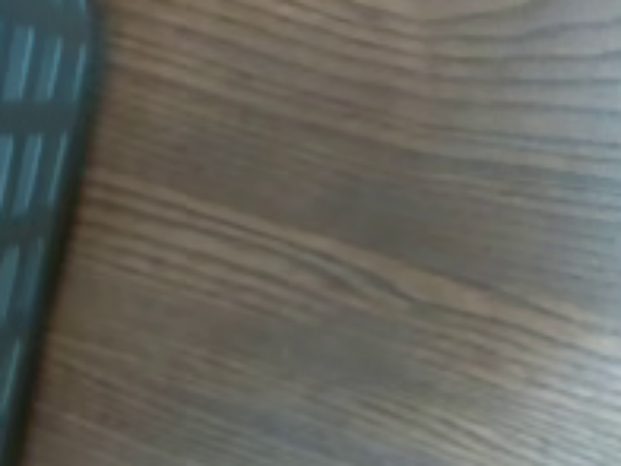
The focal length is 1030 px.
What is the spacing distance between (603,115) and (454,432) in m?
0.132

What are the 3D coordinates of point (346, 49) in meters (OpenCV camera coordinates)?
(0.014, -0.070, 0.390)

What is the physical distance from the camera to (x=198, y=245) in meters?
0.410

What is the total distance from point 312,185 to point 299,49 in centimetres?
5.2

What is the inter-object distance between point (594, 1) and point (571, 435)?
163mm

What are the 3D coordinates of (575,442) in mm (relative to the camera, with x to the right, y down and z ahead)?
(100, 79, 384)

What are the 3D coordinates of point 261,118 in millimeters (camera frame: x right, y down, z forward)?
(-17, -44, 399)

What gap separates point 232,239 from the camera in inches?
16.00

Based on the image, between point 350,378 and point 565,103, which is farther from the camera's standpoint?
point 350,378

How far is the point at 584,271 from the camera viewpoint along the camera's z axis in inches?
14.86

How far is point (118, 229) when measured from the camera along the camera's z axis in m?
0.416

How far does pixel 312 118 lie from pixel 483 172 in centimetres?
6.8

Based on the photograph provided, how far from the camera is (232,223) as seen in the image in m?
0.406

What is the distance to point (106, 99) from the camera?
0.412m

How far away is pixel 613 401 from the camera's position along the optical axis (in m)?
0.380

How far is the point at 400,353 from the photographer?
396 millimetres

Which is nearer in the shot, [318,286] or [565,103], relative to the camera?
[565,103]

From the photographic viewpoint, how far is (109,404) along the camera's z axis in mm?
424

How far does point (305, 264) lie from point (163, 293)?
2.23 inches

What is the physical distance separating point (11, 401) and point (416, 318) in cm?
14.9
